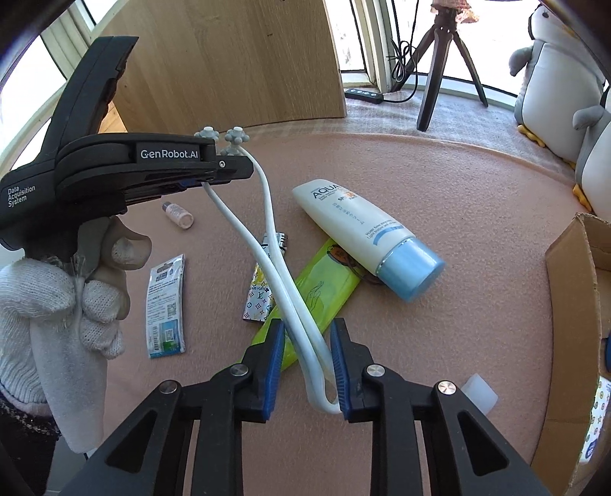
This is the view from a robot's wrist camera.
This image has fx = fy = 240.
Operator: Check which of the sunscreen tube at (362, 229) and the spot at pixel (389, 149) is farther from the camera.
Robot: spot at pixel (389, 149)
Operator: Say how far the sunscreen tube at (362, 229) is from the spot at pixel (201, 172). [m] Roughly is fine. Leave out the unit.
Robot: 0.11
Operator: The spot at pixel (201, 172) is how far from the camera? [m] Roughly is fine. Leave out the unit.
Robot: 0.12
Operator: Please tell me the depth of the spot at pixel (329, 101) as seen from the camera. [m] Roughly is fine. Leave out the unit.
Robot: 0.28
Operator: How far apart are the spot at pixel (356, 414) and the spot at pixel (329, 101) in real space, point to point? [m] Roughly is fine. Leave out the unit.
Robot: 0.35
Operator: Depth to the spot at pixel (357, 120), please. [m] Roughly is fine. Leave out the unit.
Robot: 0.28
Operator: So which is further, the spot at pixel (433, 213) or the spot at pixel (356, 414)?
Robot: spot at pixel (433, 213)
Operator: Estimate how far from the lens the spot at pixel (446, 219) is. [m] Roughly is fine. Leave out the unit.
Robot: 0.18
